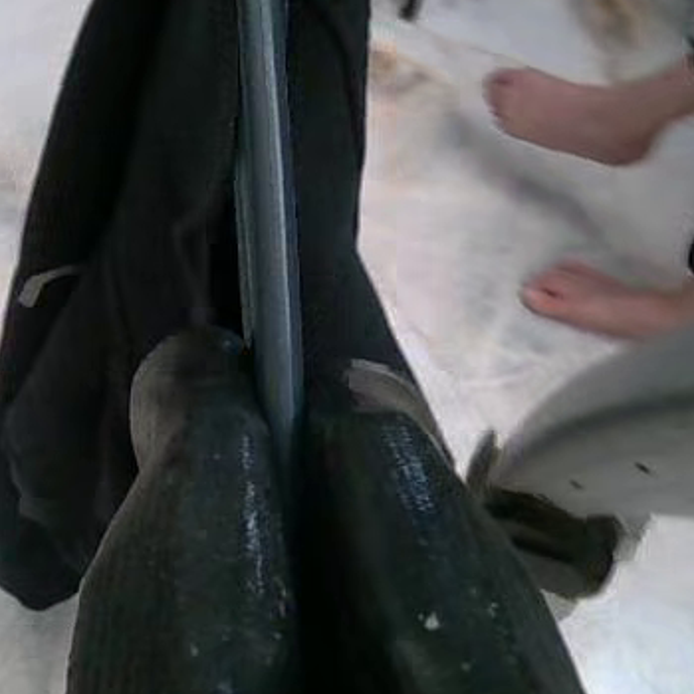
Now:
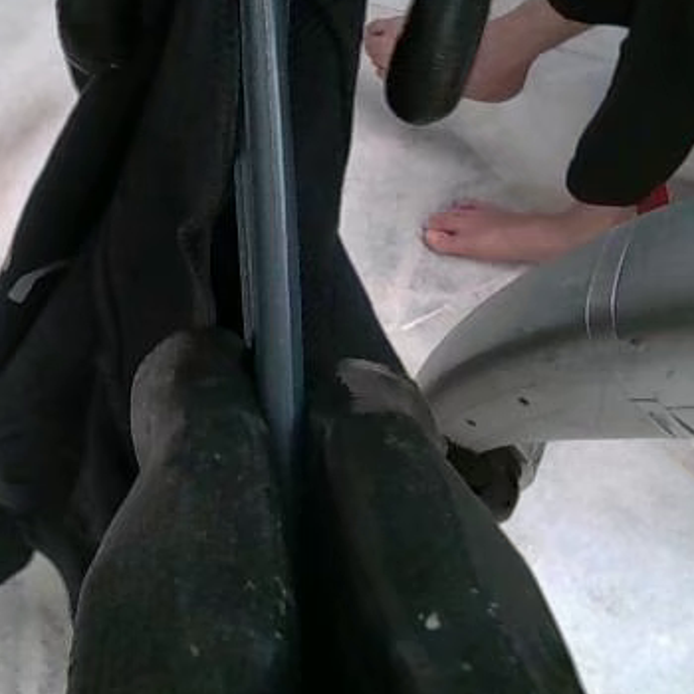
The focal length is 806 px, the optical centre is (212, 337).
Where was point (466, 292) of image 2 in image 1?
[560, 357]
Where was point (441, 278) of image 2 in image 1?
[535, 339]
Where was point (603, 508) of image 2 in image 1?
[682, 606]
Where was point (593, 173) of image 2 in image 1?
out of view
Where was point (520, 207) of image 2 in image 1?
[627, 278]
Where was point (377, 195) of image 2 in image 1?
[479, 245]
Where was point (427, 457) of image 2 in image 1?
on the gripper
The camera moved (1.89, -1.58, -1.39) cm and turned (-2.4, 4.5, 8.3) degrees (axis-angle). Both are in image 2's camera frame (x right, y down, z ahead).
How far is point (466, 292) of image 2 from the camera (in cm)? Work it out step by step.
In image 1: (560, 357)
Lens distortion: small
With the camera's turn undone = (560, 357) rotated by (2.4, -4.5, -8.3) degrees = (485, 279)
Parallax in x = 485 - 466 = 19 px
Pixels from centre = 485 - 212 = 273 px
Depth = (focal length × move right - pixels from centre × move ahead) / parallax = (806 × 1.89 - 273 × (-1.39)) / 19 = (1523.34 - (-379.47)) / 19 = 1902.81 / 19 = 100.1 cm
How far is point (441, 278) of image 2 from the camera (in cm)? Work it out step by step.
In image 1: (535, 339)
Lens distortion: small
With the camera's turn undone = (535, 339) rotated by (2.4, -4.5, -8.3) degrees = (459, 265)
Parallax in x = 459 - 441 = 18 px
Pixels from centre = 459 - 212 = 247 px
Depth = (focal length × move right - pixels from centre × move ahead) / parallax = (806 × 1.89 - 247 × (-1.39)) / 18 = (1523.34 - (-343.33)) / 18 = 1866.67 / 18 = 103.7 cm
